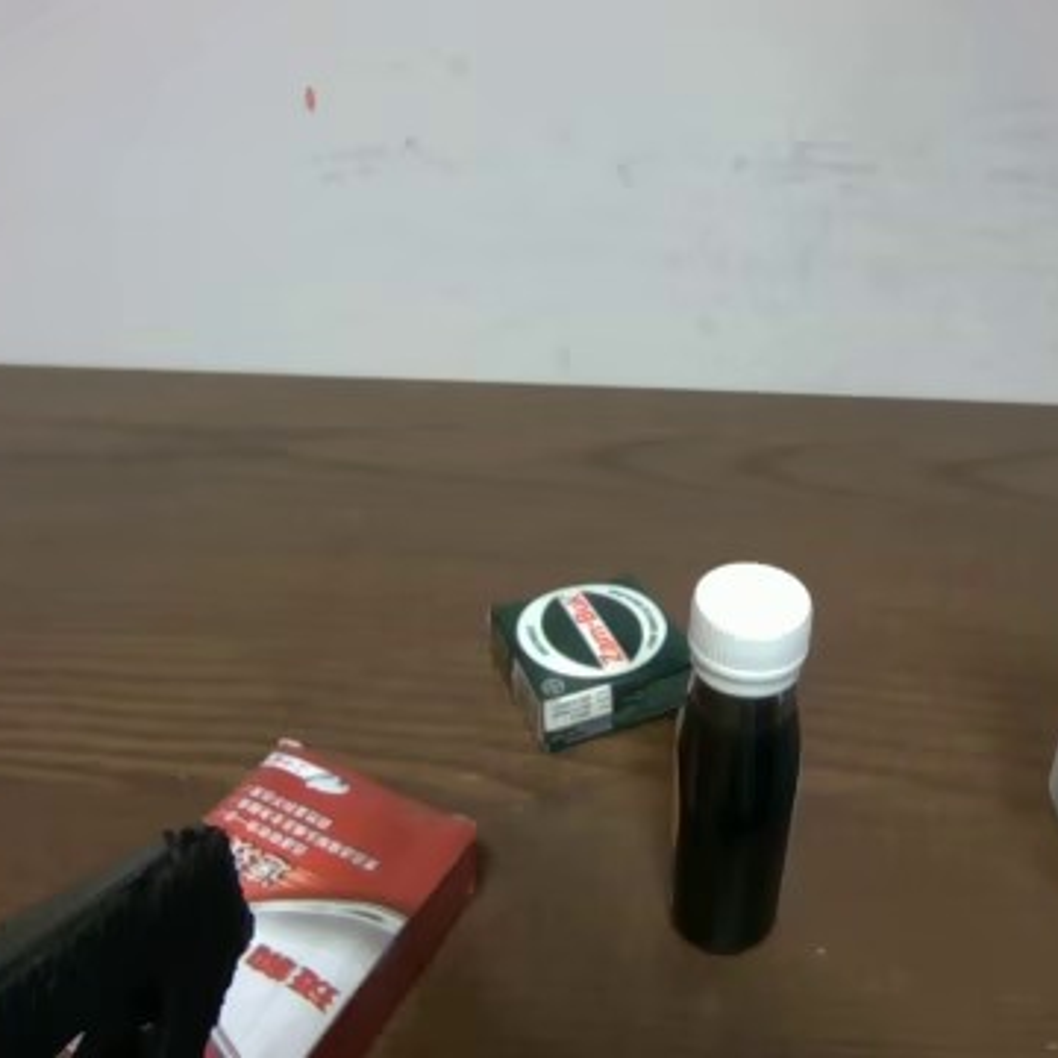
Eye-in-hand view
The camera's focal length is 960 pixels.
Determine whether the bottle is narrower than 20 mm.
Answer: no
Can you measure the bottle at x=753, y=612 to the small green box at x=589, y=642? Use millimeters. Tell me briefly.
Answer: Around 134 mm, point to point.
